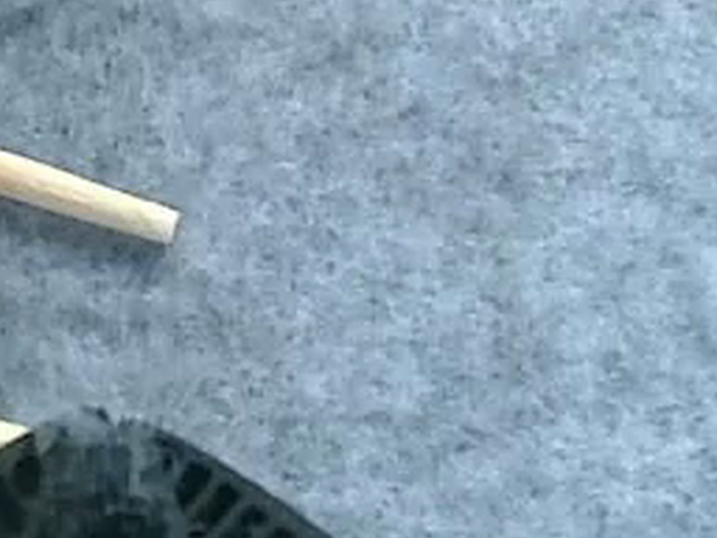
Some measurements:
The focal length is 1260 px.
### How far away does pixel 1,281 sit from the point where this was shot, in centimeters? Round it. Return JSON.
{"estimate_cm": 16}

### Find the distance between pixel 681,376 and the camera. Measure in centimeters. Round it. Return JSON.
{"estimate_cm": 17}

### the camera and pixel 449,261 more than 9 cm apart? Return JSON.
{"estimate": true}

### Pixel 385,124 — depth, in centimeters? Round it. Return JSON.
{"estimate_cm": 17}

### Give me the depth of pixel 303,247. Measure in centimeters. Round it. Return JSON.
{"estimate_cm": 17}

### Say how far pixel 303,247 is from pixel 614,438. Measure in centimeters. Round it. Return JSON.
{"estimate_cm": 5}

